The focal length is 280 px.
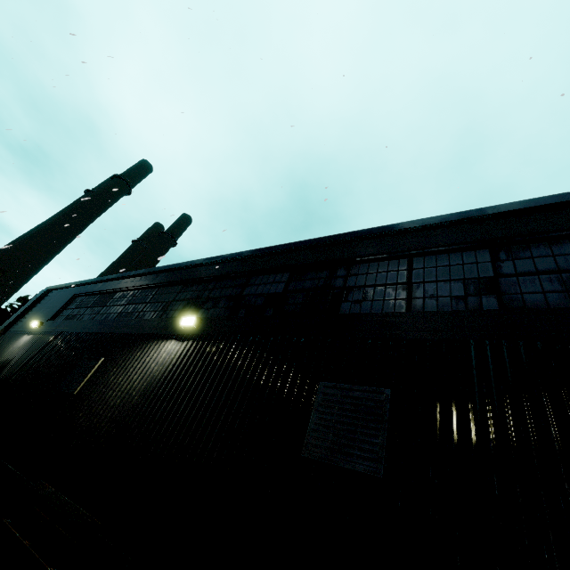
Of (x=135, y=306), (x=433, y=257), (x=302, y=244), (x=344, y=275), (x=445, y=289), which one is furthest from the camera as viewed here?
(x=135, y=306)

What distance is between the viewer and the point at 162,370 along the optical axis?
6.13 meters

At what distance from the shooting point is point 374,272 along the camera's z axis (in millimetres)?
5598

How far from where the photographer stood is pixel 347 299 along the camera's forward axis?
539cm

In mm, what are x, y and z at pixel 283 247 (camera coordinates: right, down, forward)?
(-34, -962, 7246)

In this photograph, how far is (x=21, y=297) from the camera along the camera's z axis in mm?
42375

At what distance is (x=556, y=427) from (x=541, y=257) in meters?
2.61

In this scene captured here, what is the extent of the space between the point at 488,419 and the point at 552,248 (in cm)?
299

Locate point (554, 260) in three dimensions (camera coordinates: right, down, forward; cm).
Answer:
(392, -36, 414)

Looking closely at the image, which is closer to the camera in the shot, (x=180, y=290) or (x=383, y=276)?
(x=383, y=276)

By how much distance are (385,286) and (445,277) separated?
0.98 metres

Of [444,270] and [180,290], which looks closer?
[444,270]

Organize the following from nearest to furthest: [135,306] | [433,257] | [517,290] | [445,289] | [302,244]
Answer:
[517,290] → [445,289] → [433,257] → [302,244] → [135,306]

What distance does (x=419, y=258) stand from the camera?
17.5 feet

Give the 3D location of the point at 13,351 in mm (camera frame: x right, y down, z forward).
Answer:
(-10437, 2554, 10969)

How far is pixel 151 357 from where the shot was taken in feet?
21.7

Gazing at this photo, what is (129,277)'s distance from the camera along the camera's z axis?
433 inches

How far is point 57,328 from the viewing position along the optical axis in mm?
10648

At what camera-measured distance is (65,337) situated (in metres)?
9.72

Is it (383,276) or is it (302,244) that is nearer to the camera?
(383,276)

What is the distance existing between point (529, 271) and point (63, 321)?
1380 cm

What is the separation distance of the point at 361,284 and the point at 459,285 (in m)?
1.63

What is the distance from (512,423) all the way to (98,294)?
526 inches
